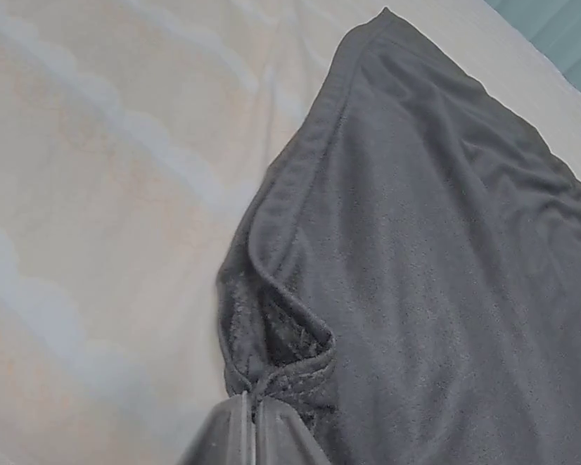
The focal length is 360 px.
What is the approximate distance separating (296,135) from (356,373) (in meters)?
0.113

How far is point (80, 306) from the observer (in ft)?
0.329

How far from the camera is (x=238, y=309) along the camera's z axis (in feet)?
0.398

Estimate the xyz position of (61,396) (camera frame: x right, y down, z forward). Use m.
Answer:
(-0.066, 0.049, 0.090)

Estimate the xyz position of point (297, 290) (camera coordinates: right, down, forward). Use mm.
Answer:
(3, 21, 134)

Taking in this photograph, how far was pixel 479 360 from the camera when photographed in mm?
171

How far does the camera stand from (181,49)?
17.5 cm

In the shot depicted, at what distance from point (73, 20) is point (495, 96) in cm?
45.3

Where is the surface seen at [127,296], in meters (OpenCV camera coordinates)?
(-0.051, 0.021, 0.108)

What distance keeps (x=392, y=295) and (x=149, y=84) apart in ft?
0.477

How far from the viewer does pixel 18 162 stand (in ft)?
0.352

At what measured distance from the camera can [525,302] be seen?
21.3cm

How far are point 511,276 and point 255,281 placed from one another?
176 mm

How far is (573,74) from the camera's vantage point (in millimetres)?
1315

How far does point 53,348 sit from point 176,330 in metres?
0.039

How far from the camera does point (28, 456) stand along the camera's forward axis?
8.0 cm

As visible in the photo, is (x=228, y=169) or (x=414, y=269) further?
(x=414, y=269)

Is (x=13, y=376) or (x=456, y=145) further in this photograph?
(x=456, y=145)

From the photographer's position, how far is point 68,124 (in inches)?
4.87

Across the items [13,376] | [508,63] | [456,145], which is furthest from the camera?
[508,63]

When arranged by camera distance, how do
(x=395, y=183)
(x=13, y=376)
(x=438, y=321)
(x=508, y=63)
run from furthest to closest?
(x=508, y=63)
(x=395, y=183)
(x=438, y=321)
(x=13, y=376)

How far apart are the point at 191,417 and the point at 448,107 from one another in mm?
273

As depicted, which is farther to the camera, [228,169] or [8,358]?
[228,169]
